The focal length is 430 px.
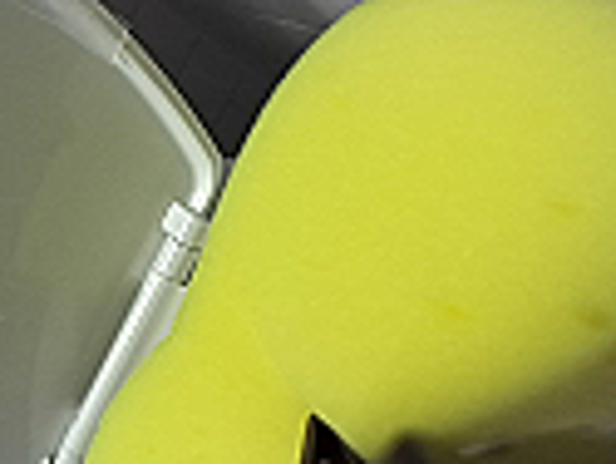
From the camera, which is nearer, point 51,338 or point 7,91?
point 7,91

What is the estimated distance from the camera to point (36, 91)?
0.205 meters

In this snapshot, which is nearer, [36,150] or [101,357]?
[36,150]

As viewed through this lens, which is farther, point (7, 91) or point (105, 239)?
point (105, 239)

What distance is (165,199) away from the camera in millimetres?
265

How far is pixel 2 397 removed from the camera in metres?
0.245

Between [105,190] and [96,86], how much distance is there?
57 mm

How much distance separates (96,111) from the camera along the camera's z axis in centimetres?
22.5

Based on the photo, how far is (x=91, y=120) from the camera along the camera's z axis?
225mm

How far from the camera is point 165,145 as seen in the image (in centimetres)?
25.3

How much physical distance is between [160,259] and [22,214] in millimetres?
80

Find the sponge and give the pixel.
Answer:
(426,249)

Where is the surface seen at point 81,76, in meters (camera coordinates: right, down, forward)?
(-0.117, -0.080, 0.214)

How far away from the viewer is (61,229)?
0.771 ft

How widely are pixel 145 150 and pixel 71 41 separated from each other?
0.218 ft

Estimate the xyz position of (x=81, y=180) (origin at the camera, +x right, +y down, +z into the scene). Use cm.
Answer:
(-12.7, -2.9, 23.2)

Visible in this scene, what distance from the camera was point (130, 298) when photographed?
0.889ft

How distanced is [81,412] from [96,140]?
0.177m
